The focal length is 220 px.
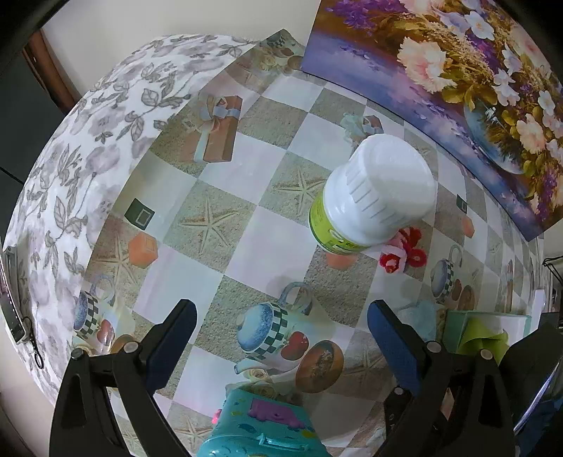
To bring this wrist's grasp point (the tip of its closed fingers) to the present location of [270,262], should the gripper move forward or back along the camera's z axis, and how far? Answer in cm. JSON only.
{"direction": "forward", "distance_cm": 4.8}

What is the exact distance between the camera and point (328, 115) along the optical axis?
0.726 ft

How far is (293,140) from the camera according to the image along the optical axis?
207 millimetres

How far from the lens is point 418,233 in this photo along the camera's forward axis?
0.593 feet

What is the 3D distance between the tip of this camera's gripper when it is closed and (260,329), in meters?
0.05

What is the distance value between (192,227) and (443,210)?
0.917ft

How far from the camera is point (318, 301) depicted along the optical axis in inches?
6.92

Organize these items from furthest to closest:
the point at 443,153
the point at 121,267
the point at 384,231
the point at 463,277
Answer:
the point at 443,153
the point at 463,277
the point at 121,267
the point at 384,231

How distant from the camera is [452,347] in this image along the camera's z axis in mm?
149

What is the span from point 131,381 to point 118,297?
0.456 ft

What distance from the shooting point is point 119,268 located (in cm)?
15.2

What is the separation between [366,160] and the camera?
9.1 cm

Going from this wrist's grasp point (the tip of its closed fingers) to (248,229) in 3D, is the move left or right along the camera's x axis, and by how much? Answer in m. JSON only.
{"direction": "left", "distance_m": 0.027}

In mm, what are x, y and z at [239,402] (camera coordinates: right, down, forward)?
(-30, 118, 124)

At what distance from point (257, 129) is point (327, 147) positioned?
76 millimetres

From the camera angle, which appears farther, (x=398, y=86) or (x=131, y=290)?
(x=398, y=86)

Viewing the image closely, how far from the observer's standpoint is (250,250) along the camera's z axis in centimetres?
17.9

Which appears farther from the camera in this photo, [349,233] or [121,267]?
[121,267]

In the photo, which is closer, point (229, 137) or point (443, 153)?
point (229, 137)

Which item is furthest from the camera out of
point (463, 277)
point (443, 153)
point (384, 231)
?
point (443, 153)

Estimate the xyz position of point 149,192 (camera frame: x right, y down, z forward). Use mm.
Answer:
(-119, -45, 167)

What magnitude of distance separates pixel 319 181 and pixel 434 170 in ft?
0.56

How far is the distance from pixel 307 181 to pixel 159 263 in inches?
6.01

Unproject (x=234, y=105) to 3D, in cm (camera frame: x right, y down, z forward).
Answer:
(-5.2, -15.3, 20.4)

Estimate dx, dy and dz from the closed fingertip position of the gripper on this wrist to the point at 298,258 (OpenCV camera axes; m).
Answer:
(0.016, -0.020, 0.052)

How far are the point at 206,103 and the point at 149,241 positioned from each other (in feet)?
0.51

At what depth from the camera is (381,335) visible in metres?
0.09
